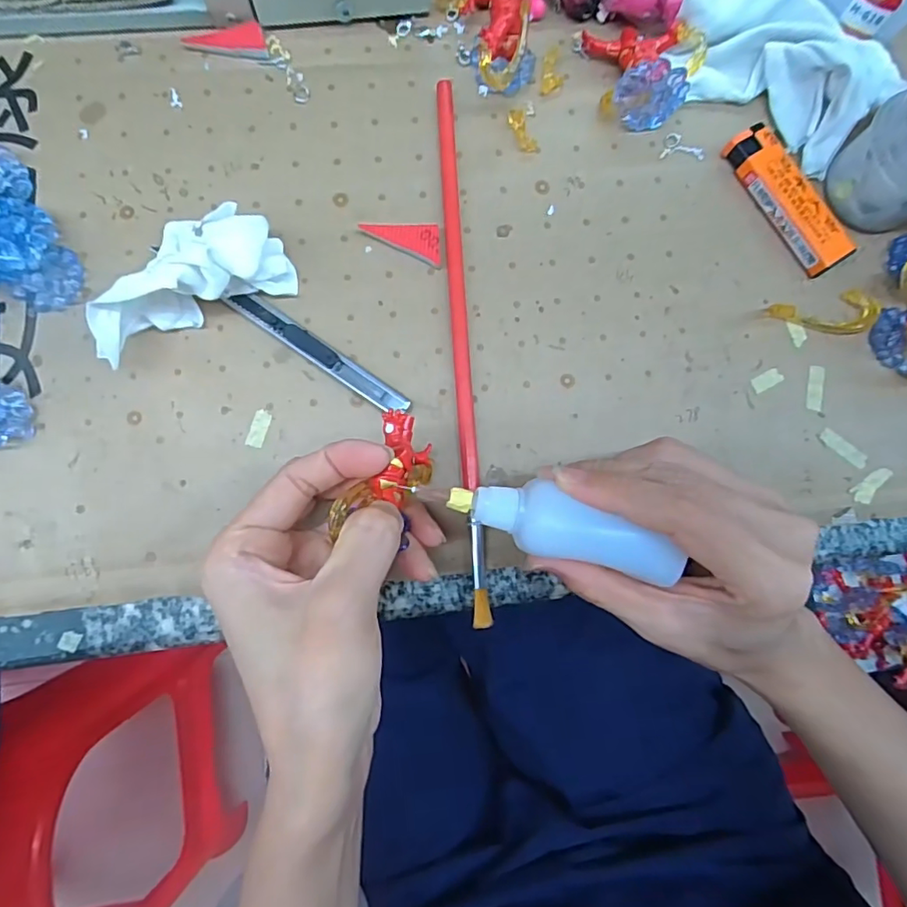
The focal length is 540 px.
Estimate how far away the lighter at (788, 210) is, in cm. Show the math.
Edge pixels: (739, 133), (835, 265)
Physical size ≈ 8.1 cm
Apparent size = √((835 - 739)² + (265 - 133)²) = 163 px
Depth = focal length · physical size / apparent size = 540 · 8.1 / 163 = 26.8 cm
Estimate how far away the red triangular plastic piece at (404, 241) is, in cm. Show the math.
Edge pixels: (358, 230), (440, 230)
Physical size ≈ 3.9 cm
Apparent size = 440 - 358 = 82 px
Depth = focal length · physical size / apparent size = 540 · 3.9 / 82 = 25.7 cm
